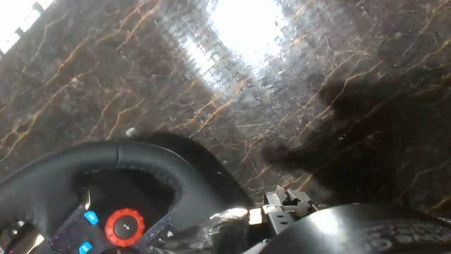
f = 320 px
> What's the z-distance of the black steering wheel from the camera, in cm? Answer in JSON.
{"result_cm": 27.8}
